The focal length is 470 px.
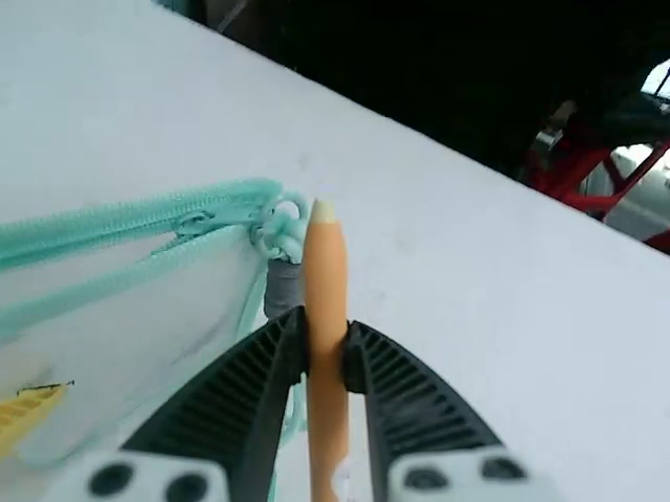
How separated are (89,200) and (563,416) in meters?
0.389

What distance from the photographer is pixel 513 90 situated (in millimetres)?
615

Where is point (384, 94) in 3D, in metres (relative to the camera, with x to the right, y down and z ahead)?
(0.058, -0.225, 0.678)

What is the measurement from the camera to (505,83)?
0.610 metres

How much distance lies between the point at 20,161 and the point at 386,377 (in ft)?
1.255

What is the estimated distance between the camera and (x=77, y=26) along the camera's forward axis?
1.485 ft

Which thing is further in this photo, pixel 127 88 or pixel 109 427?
pixel 127 88

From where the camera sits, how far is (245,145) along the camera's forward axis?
42.1 centimetres

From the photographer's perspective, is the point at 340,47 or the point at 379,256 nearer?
the point at 379,256

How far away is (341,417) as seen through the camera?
0.139 meters

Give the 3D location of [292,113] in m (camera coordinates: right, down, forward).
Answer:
(-0.050, -0.131, 0.450)

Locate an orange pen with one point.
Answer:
[325, 304]

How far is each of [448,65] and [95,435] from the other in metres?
0.559

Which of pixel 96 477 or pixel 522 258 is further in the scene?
pixel 522 258

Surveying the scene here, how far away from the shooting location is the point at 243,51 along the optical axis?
1.571 ft

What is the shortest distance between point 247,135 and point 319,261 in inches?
12.92

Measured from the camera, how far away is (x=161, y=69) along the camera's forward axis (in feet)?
1.463

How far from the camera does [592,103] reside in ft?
1.979
